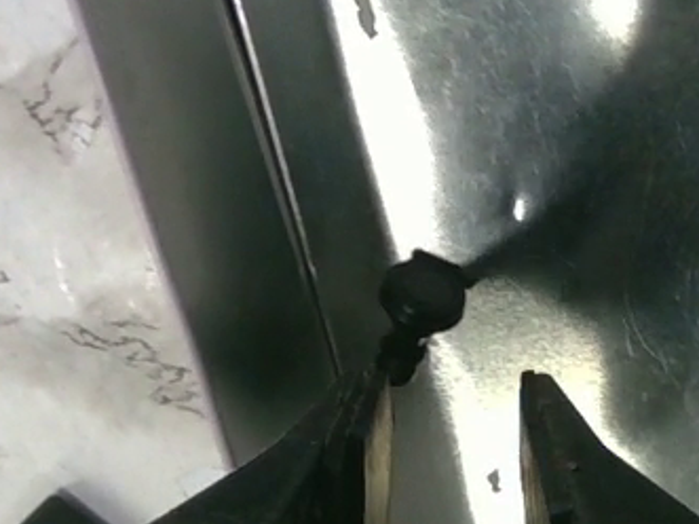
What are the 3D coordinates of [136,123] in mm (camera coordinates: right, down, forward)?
(-30, -20, 138)

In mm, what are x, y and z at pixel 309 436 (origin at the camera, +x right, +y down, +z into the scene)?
(-4, 21, 113)

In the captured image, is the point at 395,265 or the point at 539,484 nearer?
the point at 539,484

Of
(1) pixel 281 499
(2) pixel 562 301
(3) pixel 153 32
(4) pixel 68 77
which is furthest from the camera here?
(4) pixel 68 77

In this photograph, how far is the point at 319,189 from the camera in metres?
0.18

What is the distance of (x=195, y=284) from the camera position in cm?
14.6

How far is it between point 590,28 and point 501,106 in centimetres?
2.0

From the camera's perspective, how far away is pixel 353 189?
17.4 centimetres

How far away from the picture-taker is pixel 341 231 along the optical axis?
0.580 ft

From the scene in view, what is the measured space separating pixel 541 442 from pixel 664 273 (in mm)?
66

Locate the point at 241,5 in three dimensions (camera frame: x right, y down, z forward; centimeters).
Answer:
(-1.9, -4.6, 17.0)

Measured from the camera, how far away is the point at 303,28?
16.8 cm

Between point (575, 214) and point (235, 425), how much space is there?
0.07 meters

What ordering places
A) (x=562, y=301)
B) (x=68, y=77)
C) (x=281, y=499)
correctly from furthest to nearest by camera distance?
(x=68, y=77)
(x=562, y=301)
(x=281, y=499)

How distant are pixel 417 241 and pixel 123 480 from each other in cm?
9.3

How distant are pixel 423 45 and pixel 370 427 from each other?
72mm

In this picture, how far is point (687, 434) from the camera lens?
0.545ft

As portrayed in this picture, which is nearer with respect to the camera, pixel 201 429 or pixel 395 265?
pixel 395 265

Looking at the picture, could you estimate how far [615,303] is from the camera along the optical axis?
164 mm

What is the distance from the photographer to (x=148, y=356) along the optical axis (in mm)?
203

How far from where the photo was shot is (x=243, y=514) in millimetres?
90

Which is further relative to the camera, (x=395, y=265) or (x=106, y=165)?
(x=106, y=165)

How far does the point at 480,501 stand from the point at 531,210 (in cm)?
6.3
